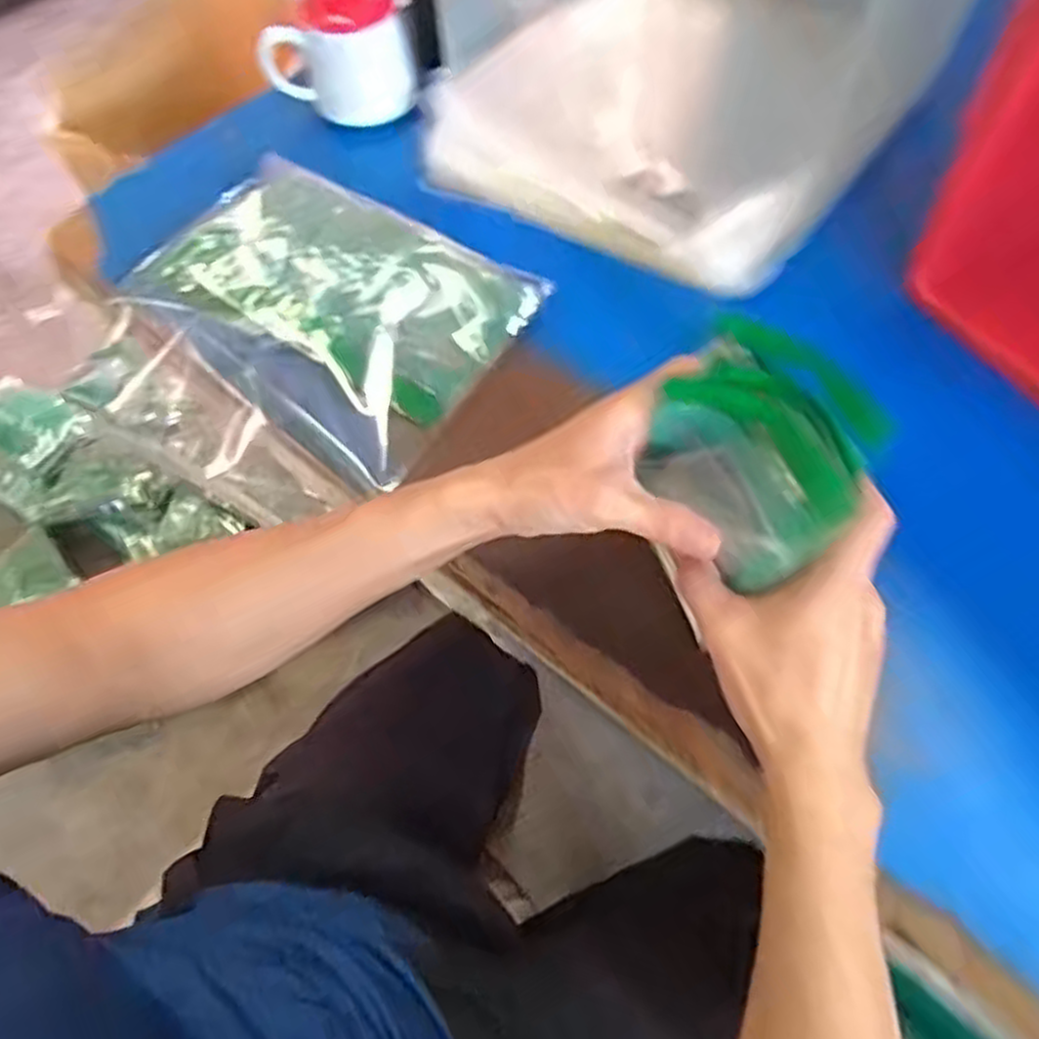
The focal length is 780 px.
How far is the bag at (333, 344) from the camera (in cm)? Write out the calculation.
Endpoints: (216, 201), (462, 400)
Actual size ≈ 25.8 cm
Apparent size = √((462 - 216)² + (400 - 201)²) = 316 px
Depth = focal length · actual size / apparent size = 780 · 25.8 / 316 = 63.7 cm
